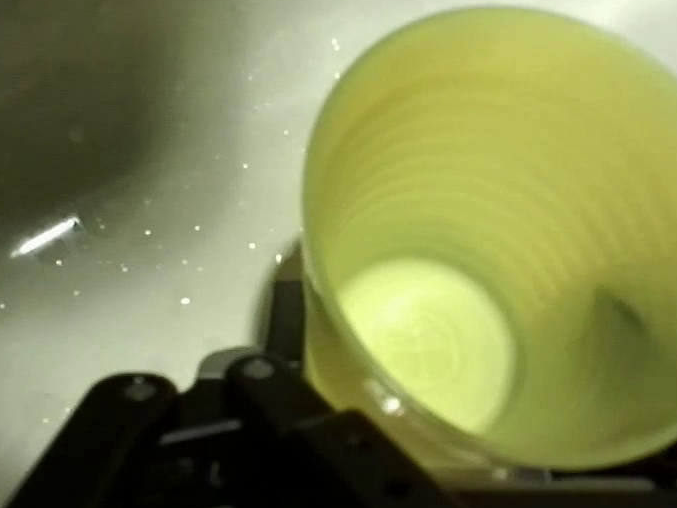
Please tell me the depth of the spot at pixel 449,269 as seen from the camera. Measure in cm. Close to 19.6 cm.
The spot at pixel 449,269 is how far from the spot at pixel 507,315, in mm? Roughly 19 mm in a straight line.
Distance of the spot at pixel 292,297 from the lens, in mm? 151 mm.
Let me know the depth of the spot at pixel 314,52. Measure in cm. It's 21.9 cm away.
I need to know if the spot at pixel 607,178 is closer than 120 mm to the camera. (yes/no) No
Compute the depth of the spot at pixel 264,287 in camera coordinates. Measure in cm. The spot at pixel 264,287 sits about 19.1 cm away.
